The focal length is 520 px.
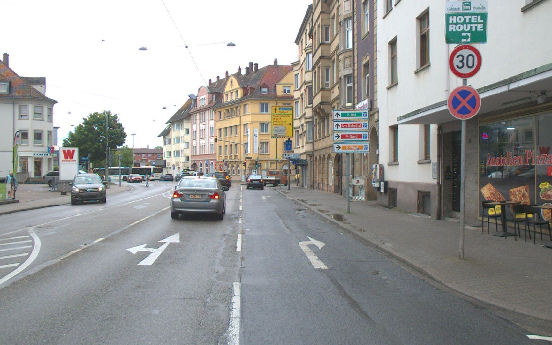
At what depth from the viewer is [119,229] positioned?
540 inches

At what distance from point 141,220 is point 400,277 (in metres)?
10.0

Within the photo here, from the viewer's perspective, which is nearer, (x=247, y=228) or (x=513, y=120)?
(x=513, y=120)

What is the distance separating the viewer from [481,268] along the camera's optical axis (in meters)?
8.44

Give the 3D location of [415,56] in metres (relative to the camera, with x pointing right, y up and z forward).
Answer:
(5.33, 4.24, 19.52)

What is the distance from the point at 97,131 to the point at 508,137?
71083 mm

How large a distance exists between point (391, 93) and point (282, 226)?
32.9ft

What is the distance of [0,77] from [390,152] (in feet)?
212

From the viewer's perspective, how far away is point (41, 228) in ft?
48.2

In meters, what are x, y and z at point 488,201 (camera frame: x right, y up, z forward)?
(5.70, -0.74, 13.69)

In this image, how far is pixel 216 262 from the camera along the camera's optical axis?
922 cm

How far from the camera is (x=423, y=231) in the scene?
13.3 metres

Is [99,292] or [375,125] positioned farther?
[375,125]

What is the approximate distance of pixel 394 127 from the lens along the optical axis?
23273mm

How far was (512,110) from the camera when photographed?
1243 centimetres

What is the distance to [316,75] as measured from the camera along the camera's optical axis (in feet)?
135

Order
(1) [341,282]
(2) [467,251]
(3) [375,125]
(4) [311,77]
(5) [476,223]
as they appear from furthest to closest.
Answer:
1. (4) [311,77]
2. (3) [375,125]
3. (5) [476,223]
4. (2) [467,251]
5. (1) [341,282]

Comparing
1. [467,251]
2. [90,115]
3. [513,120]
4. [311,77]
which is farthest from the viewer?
[90,115]

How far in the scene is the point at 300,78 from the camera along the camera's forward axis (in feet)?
193

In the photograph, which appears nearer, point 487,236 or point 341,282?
point 341,282

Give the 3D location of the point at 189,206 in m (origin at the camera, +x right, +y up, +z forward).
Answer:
(-2.72, -1.04, 16.29)

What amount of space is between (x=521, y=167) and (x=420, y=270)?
19.2ft

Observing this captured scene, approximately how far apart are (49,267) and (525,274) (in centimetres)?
749
